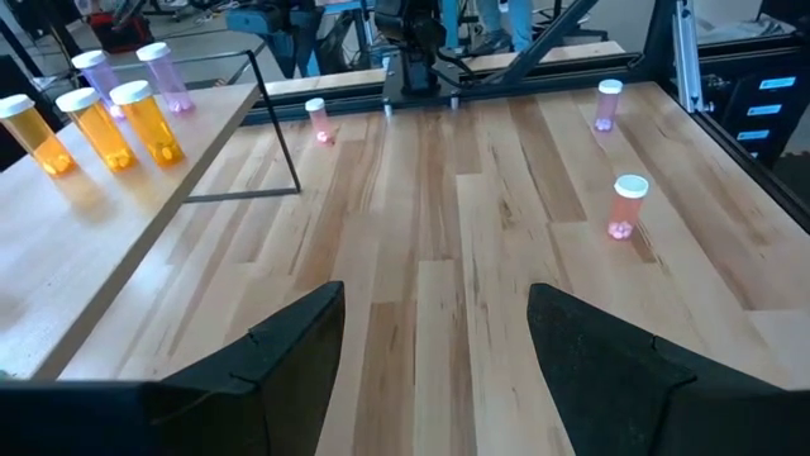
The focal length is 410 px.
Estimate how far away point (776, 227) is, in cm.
38.4
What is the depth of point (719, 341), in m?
0.31
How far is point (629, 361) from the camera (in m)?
0.07
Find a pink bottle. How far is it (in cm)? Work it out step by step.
Pixel: (611, 86)
Endpoints: (605, 131), (611, 80)
Span in the image = sqrt((611 - 605)^2 + (131 - 80)^2) = 51 px
Real span ≈ 6.6 cm
Distance = focal length * real span / span in the image = 410 * 6.6 / 51 = 53.1 cm
